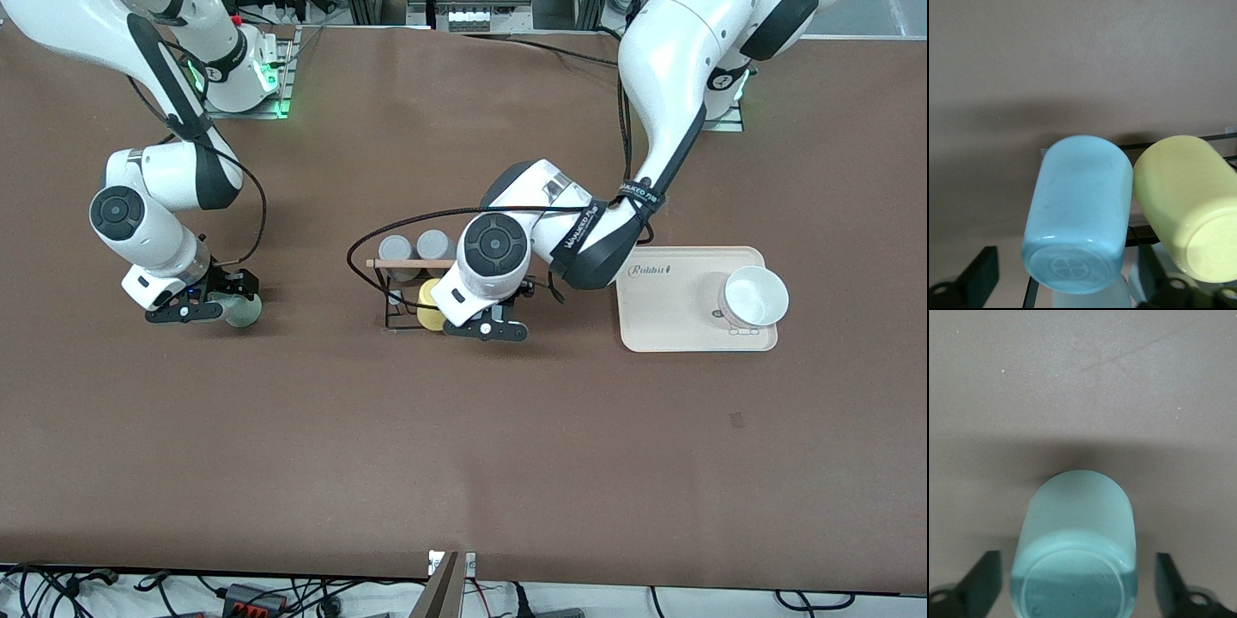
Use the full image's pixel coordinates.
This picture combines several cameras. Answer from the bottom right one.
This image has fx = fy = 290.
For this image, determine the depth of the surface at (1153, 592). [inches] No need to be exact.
8

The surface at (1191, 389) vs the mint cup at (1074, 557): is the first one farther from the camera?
yes

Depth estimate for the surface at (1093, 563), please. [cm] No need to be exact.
12

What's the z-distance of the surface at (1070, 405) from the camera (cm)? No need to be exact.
19

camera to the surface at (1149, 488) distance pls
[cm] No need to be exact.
20

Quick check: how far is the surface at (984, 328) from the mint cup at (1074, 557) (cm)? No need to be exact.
15

